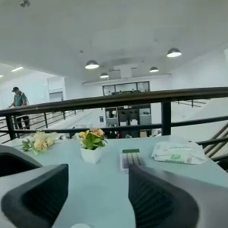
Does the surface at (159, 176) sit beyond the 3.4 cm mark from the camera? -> yep
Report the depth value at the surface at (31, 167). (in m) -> 0.16 m
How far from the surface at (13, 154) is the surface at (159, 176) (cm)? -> 22 cm
